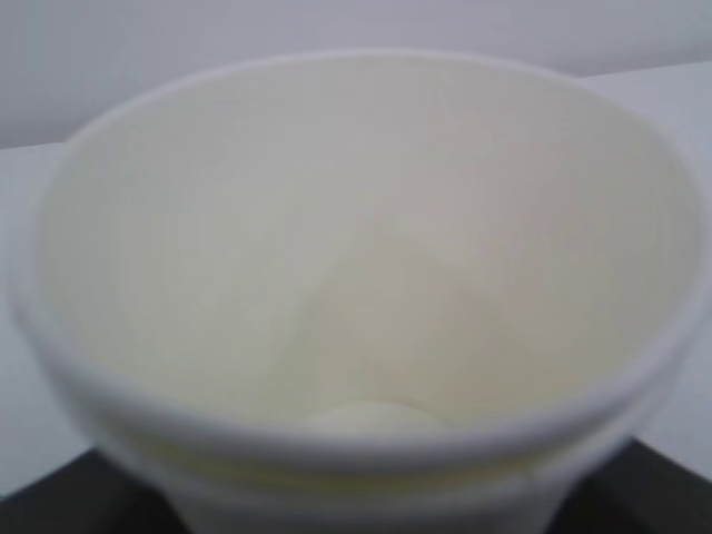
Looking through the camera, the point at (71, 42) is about 0.26 metres away.
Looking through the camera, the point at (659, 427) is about 0.13 metres away.
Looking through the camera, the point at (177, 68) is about 0.28 metres away.
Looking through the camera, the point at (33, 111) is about 0.28 metres away.
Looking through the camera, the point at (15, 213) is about 0.21 metres away.
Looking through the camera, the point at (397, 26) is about 0.30 metres away.
